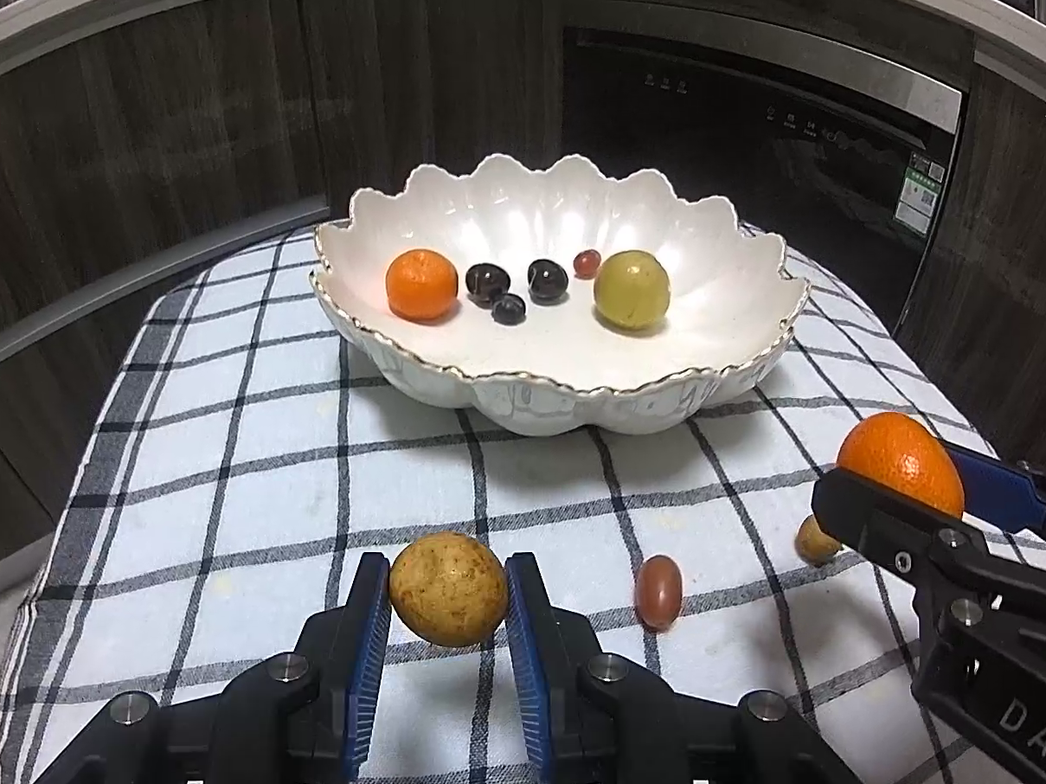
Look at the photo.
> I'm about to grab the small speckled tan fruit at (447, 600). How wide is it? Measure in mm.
27 mm.
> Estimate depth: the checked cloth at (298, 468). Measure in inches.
9.9 in.
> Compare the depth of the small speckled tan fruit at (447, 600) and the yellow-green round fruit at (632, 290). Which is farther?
The yellow-green round fruit.
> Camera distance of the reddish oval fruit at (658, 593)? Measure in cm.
17.9 cm.
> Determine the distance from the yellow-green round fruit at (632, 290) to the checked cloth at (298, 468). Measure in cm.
20.9 cm.
